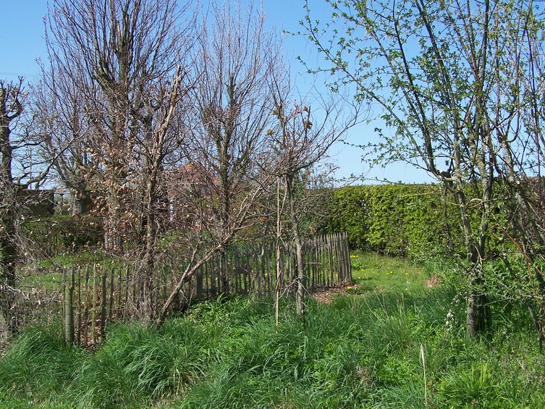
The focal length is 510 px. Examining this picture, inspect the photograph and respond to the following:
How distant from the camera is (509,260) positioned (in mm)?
5075

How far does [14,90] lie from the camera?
6388 millimetres

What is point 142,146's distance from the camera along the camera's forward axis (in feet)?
21.4

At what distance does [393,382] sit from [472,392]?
0.65 meters

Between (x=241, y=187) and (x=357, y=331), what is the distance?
468cm

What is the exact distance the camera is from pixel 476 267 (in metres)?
4.28

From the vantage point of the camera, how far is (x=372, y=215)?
14.1 meters

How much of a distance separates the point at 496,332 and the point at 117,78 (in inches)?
413

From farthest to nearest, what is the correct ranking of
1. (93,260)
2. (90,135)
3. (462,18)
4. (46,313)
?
1. (93,260)
2. (90,135)
3. (46,313)
4. (462,18)

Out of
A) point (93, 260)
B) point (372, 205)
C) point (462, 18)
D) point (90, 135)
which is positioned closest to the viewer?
point (462, 18)

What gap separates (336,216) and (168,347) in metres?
10.6

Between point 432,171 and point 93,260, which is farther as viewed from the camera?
point 93,260

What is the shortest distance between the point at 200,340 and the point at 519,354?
9.64ft

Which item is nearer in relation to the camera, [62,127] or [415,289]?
[415,289]

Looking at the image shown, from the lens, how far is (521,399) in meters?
3.63

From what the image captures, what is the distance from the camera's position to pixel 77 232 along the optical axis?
610 inches

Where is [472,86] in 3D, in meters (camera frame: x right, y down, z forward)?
(1.62, -0.96, 4.13)

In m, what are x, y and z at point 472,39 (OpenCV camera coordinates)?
(1.70, -1.40, 4.33)

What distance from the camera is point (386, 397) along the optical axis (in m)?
3.99

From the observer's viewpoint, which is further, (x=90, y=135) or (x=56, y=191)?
(x=90, y=135)

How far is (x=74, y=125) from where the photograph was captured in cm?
1115

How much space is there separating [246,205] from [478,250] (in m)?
2.73

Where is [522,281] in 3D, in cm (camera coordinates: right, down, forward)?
(215, 66, 437)
